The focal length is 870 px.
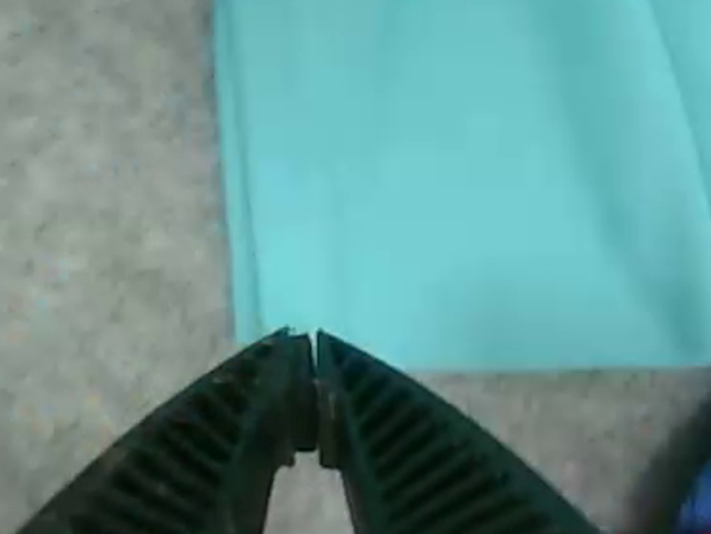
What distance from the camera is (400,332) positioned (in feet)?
0.637

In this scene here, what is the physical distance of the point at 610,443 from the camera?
0.212 metres

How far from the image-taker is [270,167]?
0.177 metres

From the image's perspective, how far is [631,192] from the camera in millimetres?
180

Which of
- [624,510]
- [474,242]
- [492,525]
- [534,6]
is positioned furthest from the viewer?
[624,510]

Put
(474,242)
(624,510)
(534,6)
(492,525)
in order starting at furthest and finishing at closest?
(624,510), (474,242), (534,6), (492,525)

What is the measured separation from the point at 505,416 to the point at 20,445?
0.116 metres

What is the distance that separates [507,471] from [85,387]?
13.0cm

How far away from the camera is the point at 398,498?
9.8 cm

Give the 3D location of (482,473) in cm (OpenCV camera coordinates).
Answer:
(1.5, 2.4, 10.0)

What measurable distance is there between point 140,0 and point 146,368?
0.083 m

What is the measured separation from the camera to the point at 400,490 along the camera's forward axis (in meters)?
0.099

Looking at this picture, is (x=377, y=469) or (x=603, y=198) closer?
(x=377, y=469)

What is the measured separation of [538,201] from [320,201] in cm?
4.6

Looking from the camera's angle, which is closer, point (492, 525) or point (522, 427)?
point (492, 525)

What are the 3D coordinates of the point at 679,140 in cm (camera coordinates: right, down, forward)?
(6.6, -2.6, 17.5)

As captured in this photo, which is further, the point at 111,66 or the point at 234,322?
the point at 234,322

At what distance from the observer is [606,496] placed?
0.722 feet

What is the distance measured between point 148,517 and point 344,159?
0.099 metres

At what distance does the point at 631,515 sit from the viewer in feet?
0.731

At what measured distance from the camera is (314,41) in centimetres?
16.7

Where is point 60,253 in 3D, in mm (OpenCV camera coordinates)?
(-63, -3, 187)
